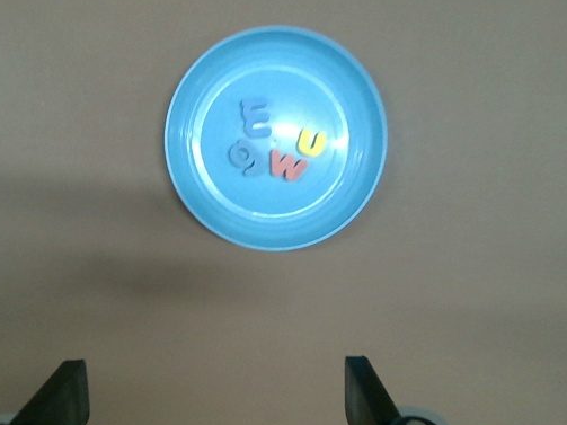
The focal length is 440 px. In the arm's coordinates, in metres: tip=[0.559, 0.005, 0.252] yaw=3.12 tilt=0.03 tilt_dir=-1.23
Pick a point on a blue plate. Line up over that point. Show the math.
Blue plate: at (271, 63)
Going straight down, the gripper lands at: (234, 242)
Gap right in the picture: about 0.035 m
Gap up in the picture: about 0.166 m
Picture right, in the arm's axes = (cos(yaw), sin(yaw)) = (cos(3.12), sin(3.12)) = (-1.000, 0.022)
Picture up, in the arm's axes = (-sin(yaw), cos(yaw)) = (-0.022, -1.000)
Move = gap right * picture right + gap up * picture up = 0.035 * (-1.000, 0.022) + 0.166 * (-0.022, -1.000) = (-0.039, -0.165) m
Target = tip + move = (0.559, 0.005) + (-0.039, -0.165) = (0.520, -0.160) m
Distance to move = sqrt((-0.039)^2 + (-0.165)^2) = 0.170 m
Lined up already (within 0.02 m)? 0.170 >= 0.02, so no
